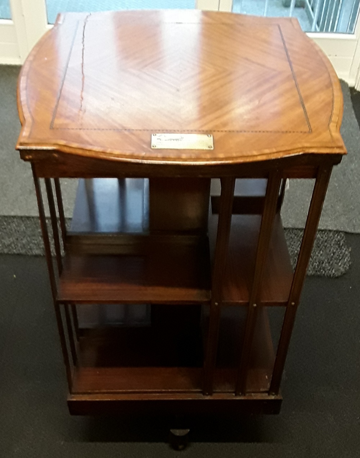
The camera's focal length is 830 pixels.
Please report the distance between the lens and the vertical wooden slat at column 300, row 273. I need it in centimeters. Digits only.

153.3

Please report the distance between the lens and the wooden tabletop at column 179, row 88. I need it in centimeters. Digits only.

154.4

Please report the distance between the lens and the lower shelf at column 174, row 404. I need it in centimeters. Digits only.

172.7

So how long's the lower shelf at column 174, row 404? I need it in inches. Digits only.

17.4

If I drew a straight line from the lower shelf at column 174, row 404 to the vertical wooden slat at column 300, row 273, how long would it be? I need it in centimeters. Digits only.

41.5

